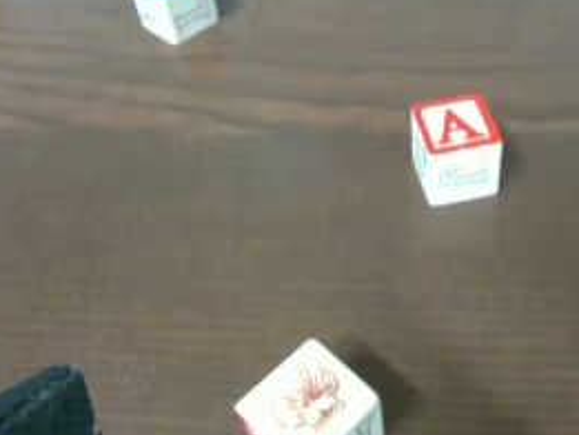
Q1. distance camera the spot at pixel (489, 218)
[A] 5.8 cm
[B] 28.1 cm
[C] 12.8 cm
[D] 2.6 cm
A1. B

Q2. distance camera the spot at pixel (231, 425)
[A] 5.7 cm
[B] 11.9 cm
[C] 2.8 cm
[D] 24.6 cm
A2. D

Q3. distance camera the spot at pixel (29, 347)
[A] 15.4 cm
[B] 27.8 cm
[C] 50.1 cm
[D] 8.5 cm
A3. B

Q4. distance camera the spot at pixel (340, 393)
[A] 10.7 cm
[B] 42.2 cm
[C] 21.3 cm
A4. C

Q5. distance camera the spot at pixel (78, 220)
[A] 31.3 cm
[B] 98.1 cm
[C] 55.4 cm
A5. A

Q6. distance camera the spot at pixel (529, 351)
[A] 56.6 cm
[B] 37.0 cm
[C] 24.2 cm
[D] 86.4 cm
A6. C

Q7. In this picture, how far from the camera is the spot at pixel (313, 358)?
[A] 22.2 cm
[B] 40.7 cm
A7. A

